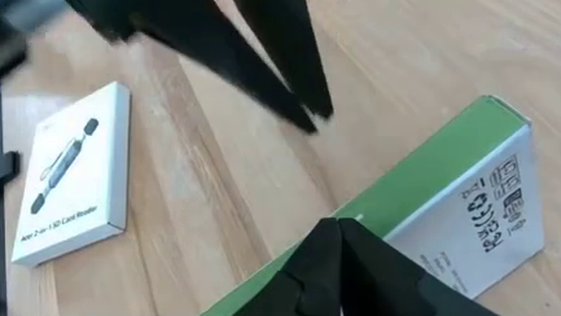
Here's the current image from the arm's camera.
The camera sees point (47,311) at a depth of 8.8 inches.
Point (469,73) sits 7.2 inches from the camera.
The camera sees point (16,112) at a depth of 12.1 inches.
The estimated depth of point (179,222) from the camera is 8.4 inches.
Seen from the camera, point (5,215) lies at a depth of 10.5 inches.
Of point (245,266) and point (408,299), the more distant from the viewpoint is point (245,266).
